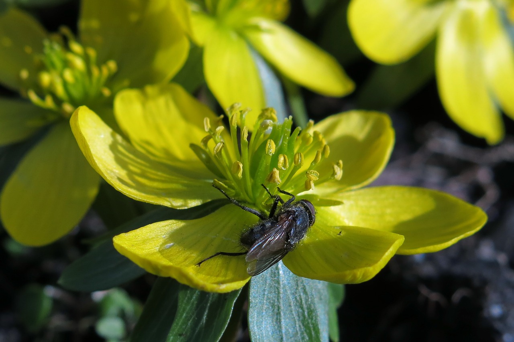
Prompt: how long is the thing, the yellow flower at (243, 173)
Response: It's 3.6cm long.

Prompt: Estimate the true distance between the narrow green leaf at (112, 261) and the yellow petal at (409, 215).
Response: About 2.7cm, straight-line.

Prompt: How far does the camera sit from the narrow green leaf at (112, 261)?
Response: Depth: 6.8cm.

